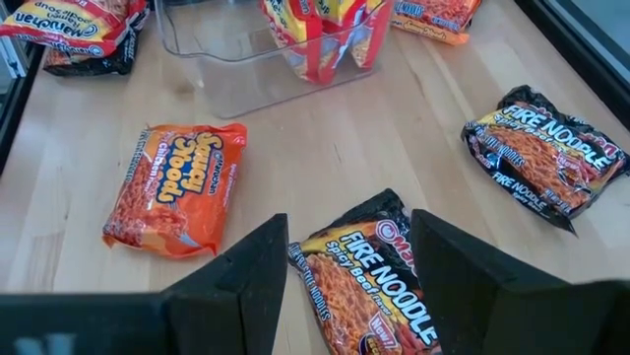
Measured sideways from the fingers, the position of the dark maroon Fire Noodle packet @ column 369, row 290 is 3.3 centimetres to the right.
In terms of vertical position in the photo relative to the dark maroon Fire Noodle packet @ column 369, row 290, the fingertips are further up.
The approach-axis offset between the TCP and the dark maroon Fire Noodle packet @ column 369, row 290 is 10.7 centimetres.
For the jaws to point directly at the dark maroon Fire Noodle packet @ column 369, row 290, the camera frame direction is down.
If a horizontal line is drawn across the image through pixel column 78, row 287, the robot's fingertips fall above it.
